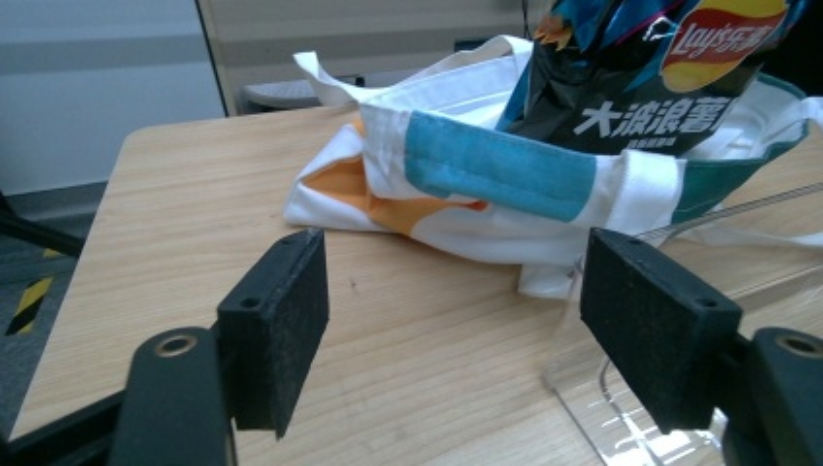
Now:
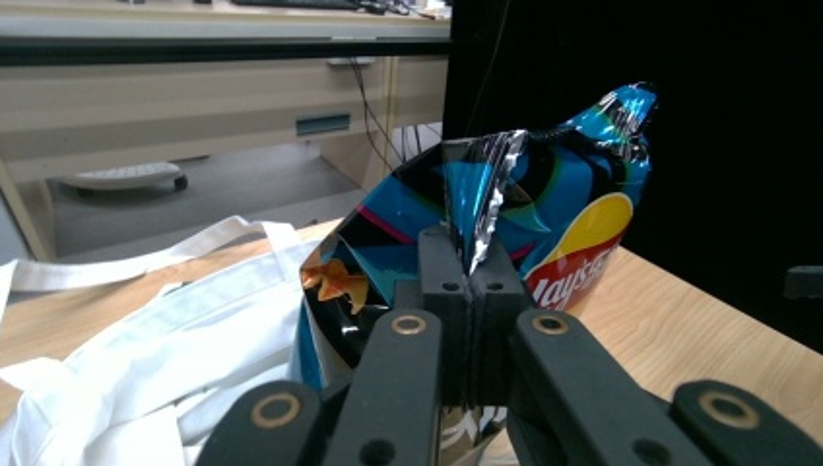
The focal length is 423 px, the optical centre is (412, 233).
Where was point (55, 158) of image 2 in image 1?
[258, 67]
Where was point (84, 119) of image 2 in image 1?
[281, 32]
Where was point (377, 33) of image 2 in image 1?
out of view
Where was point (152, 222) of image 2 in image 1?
hidden
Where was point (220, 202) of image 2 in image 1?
hidden
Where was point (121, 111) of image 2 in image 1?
[309, 26]
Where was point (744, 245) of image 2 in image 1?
out of view
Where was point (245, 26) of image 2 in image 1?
out of view
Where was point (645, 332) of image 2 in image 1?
out of view
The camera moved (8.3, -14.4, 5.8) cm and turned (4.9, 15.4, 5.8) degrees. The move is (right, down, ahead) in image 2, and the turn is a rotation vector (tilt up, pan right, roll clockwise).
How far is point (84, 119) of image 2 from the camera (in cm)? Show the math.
In image 1: (281, 32)
Lens distortion: small
Corrected for the turn = (281, 32) rotated by (-4.9, -15.4, -5.8) degrees = (129, 72)
Shift in y = 72 - 119 = -47 px
Pixels from centre = 72 - 233 = -161 px
Depth = (focal length × move down - pixels from centre × move ahead) / shift = (423 × (-14.4) - (-161) × 5.8) / (-47) = (-6091.2 - (-933.8)) / (-47) = -5157.4 / (-47) = 109.7 cm
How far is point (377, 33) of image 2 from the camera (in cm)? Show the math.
In image 1: out of view, so can't triangulate
Depth by eye ≈ 137.8 cm
